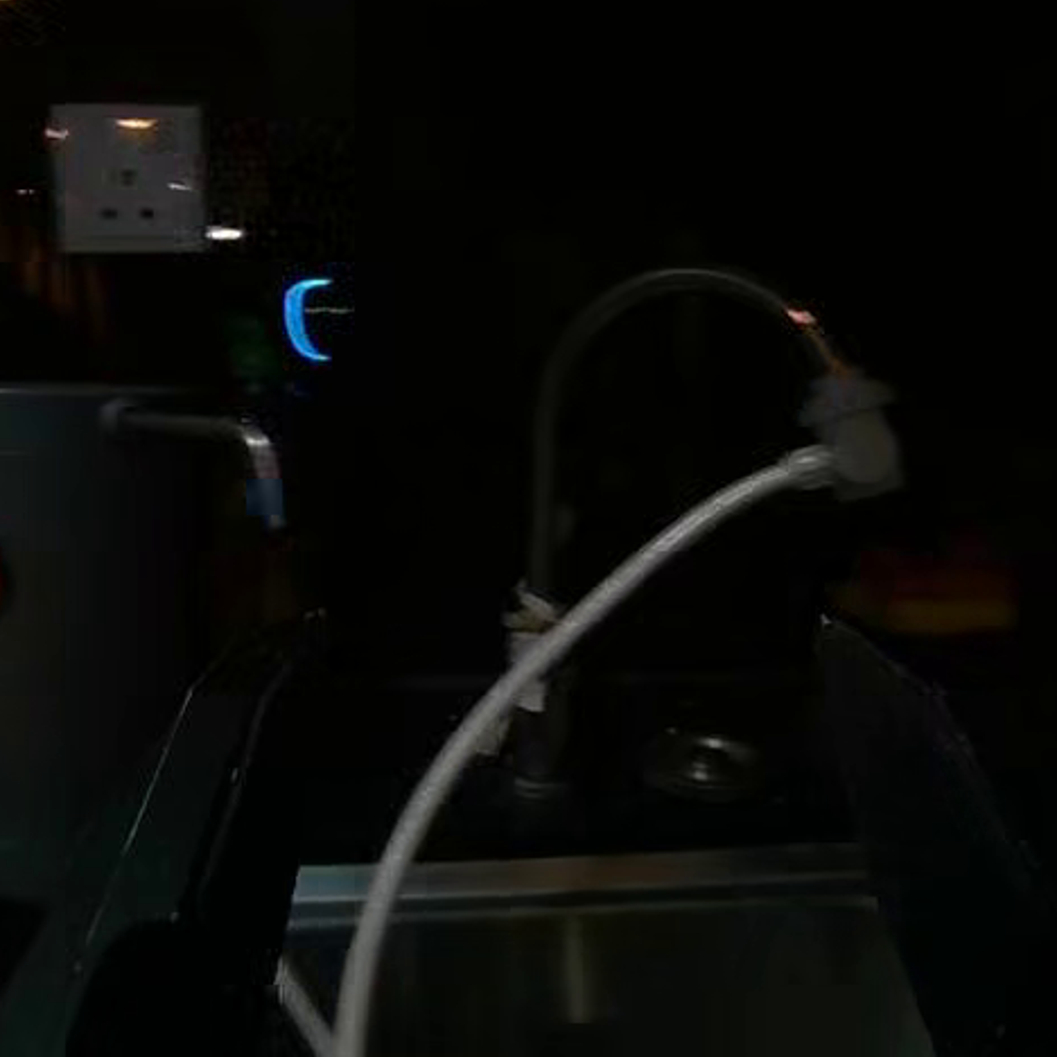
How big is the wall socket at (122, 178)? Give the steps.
Physical size ≈ 8.2 cm
Edge pixels: (55, 178), (202, 178)
Size in the image = 202 − 55 = 147 px
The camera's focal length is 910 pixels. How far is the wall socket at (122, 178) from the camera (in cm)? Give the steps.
Distance = focal length × physical size / size in the image = 910 × 8.2 / 147 = 50.8 cm
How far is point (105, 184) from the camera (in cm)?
51.6
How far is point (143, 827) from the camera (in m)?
0.066
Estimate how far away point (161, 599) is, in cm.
43.5
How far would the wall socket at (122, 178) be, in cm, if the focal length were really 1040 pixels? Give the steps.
Distance = focal length × physical size / size in the image = 1040 × 8.2 / 147 = 58.0 cm
